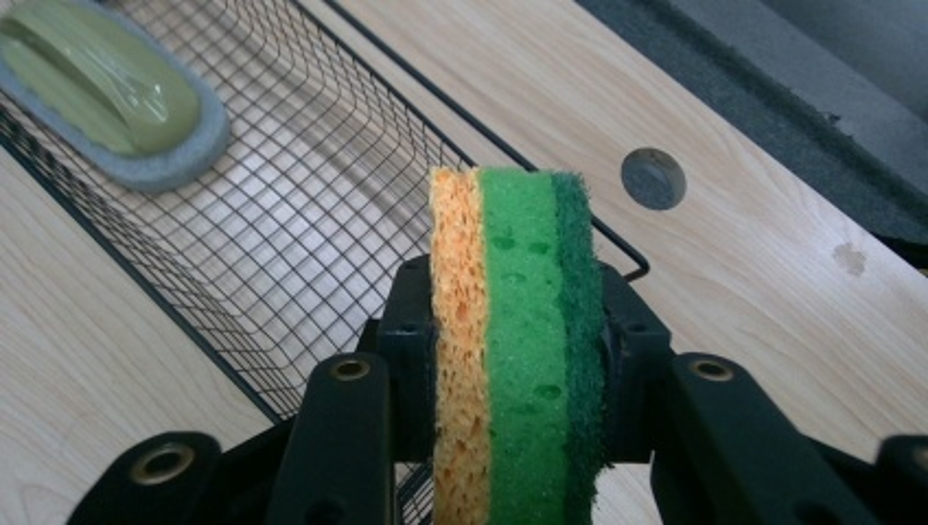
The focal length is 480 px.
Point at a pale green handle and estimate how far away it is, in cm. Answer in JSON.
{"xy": [95, 71], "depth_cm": 24.6}
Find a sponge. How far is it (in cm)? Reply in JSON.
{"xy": [517, 300], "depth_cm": 7.8}
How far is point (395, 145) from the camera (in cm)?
31.5
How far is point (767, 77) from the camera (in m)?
1.161
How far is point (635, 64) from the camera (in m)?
0.364
